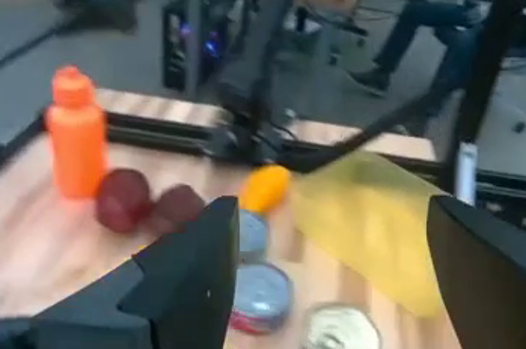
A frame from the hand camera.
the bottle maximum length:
203 millimetres
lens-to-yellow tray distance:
765 millimetres
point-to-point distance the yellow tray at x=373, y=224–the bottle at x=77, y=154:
454 millimetres
